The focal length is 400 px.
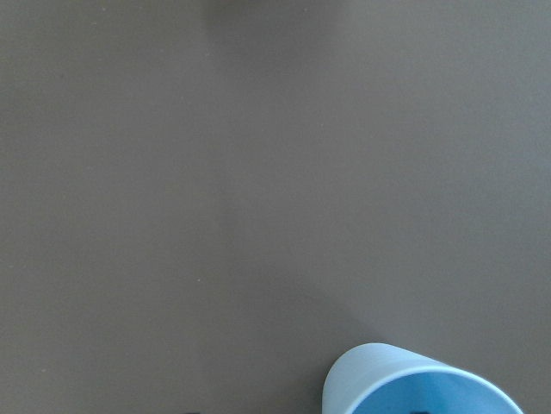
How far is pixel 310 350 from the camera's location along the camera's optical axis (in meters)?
0.218

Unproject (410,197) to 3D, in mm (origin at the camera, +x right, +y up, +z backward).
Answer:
(76, 7, -227)

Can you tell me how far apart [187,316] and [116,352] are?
1.67 inches

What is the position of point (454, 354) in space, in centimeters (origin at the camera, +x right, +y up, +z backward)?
(9.7, -7.9, -21.8)

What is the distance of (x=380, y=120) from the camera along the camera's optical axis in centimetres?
23.2

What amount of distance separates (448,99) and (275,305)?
15.4 centimetres

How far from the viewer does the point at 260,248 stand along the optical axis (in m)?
0.224

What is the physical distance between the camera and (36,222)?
8.82 inches

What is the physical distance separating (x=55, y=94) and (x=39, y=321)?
128 mm

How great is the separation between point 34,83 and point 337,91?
0.176 m

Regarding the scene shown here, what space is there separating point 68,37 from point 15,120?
0.189ft

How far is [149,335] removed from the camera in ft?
0.717

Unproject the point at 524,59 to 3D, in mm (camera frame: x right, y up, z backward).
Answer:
(147, 88, -236)

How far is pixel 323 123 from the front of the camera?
231mm

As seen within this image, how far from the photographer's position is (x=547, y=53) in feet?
0.776

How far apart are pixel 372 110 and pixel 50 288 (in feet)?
0.679

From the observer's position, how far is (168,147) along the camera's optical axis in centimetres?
22.9

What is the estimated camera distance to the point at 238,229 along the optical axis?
0.737 ft
